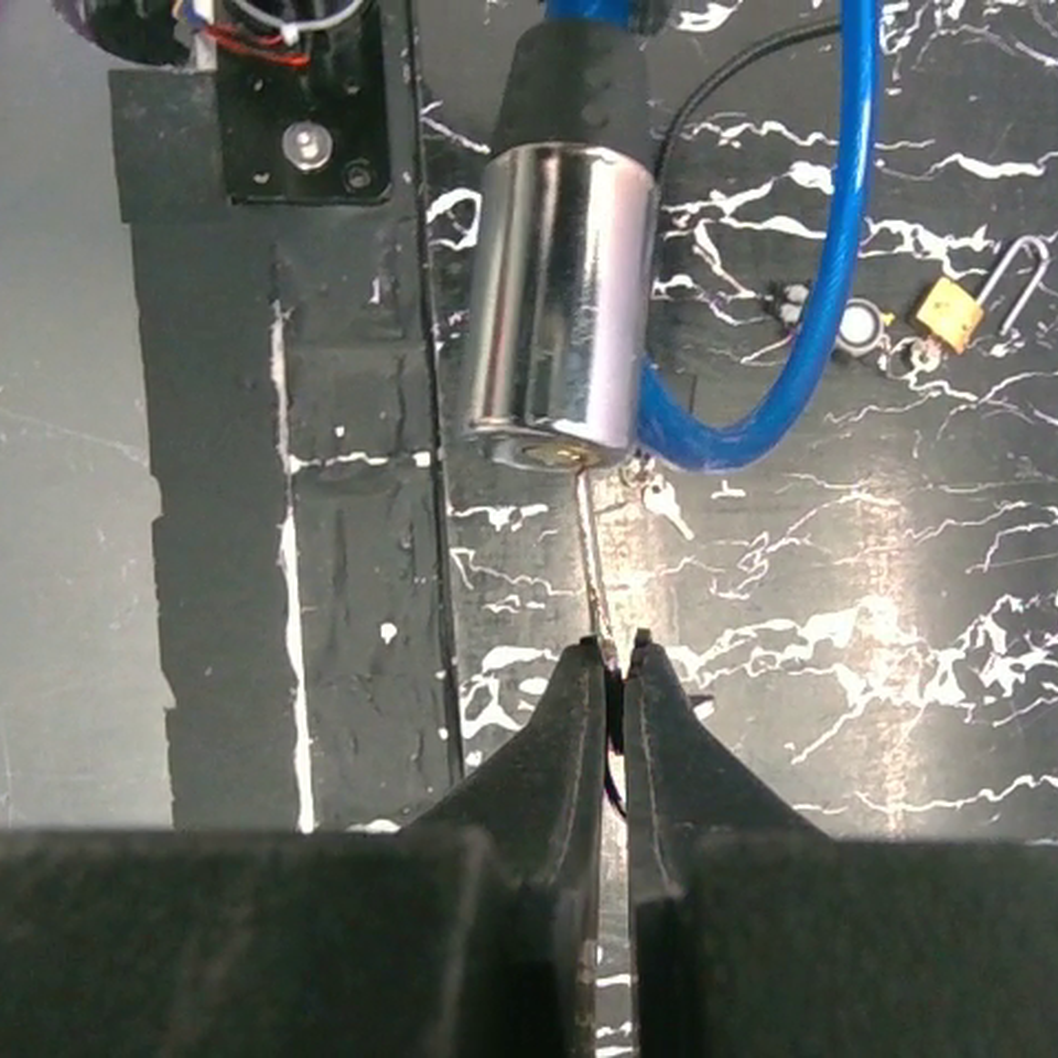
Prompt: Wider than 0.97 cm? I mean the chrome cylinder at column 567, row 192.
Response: yes

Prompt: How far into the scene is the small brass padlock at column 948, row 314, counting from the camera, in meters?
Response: Approximately 0.468 m.

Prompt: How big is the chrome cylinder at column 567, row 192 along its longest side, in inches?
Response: around 1.7 in

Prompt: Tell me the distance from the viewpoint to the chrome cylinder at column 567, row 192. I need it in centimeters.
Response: 12.4 cm or so.

